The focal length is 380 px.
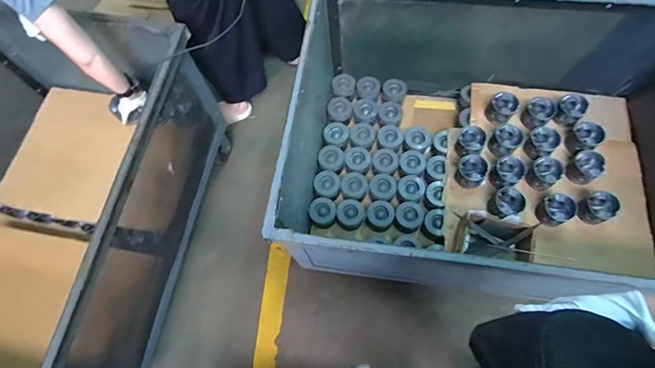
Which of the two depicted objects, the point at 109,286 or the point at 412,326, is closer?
the point at 109,286

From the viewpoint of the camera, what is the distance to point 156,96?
974mm

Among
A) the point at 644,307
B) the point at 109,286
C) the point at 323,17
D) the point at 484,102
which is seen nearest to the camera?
the point at 644,307

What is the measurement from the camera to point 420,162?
4.177 feet

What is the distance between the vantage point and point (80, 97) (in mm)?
1363

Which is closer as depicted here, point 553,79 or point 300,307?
point 300,307

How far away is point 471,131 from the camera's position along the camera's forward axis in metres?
1.22

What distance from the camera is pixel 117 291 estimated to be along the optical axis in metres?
1.06

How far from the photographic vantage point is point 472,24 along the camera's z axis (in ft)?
4.89

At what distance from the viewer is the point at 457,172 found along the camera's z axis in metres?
1.19

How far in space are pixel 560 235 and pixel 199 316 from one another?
1.25 m

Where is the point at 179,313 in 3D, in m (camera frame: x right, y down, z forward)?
(-0.514, 0.453, 1.316)

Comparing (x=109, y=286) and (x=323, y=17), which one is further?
(x=323, y=17)

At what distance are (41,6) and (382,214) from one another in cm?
101.5

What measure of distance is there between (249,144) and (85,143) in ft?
1.98

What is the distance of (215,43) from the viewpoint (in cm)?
120.7

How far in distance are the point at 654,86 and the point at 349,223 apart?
3.682 feet

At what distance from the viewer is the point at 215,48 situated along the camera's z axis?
1230mm

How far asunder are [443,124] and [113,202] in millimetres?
1112

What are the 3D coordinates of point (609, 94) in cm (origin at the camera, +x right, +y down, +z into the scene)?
(103.3, -32.9, 138.4)

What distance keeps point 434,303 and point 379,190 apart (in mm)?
468

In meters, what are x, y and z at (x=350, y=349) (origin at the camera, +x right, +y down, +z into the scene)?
(0.079, 0.570, 1.305)

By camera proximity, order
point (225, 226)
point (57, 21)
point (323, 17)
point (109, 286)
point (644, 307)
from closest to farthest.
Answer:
point (644, 307) → point (57, 21) → point (109, 286) → point (323, 17) → point (225, 226)
